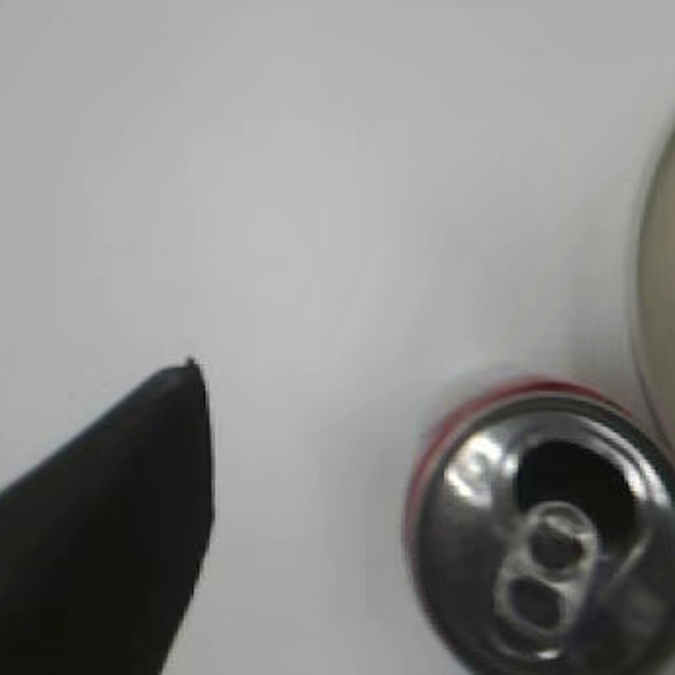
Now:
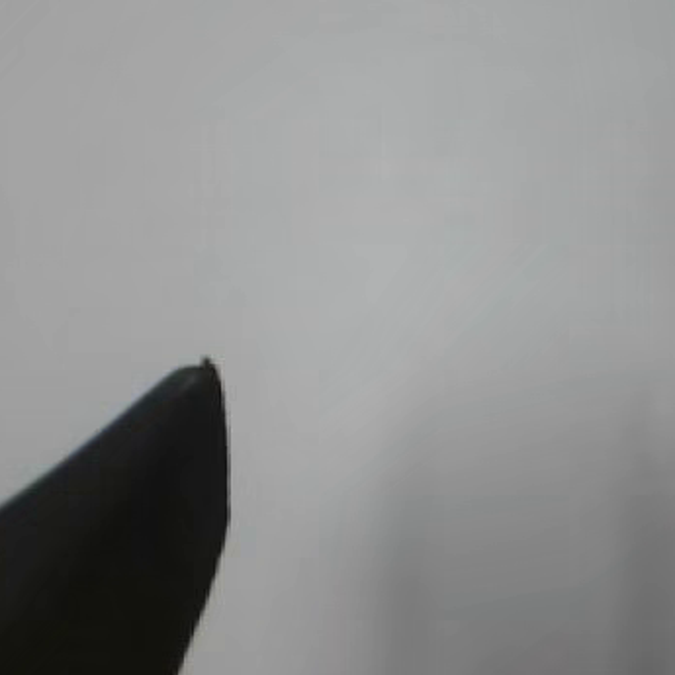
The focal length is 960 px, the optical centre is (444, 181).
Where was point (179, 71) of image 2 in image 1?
out of view
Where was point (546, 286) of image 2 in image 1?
out of view
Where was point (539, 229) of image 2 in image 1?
hidden
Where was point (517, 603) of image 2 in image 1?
out of view
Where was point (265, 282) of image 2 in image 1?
out of view
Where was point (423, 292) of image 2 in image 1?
out of view
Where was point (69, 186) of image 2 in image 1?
out of view
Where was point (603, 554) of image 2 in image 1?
out of view
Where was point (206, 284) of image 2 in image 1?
out of view
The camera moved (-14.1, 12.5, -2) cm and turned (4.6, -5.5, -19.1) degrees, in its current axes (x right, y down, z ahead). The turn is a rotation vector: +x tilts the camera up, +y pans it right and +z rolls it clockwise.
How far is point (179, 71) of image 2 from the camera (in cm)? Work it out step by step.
Same point in image 1: out of view, so can't triangulate
Estimated depth ≈ 34.3 cm
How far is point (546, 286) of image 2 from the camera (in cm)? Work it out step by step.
Same point in image 1: out of view, so can't triangulate
Estimated depth ≈ 32.1 cm
